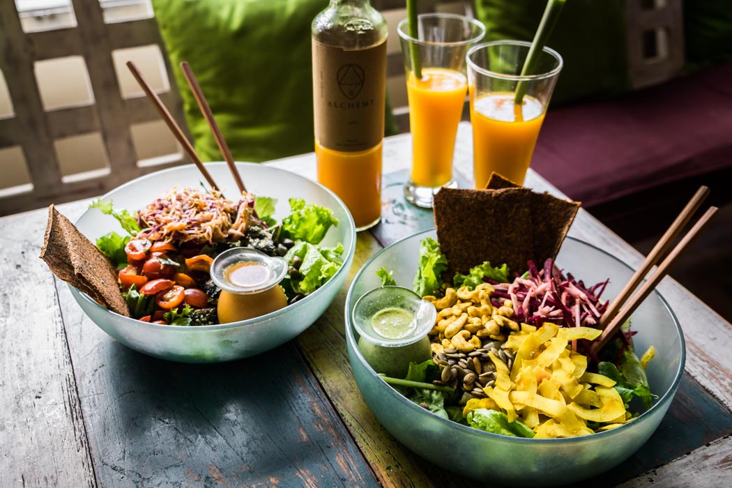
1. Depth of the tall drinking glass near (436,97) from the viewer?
Close to 34.1 in.
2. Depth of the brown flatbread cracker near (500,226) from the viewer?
Close to 29.9 in.
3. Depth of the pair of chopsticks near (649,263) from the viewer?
Close to 26.0 in.
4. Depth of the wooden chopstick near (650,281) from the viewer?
Close to 25.7 in.
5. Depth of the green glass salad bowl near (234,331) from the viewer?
Close to 26.7 in.
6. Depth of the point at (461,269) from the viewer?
Close to 30.2 in.
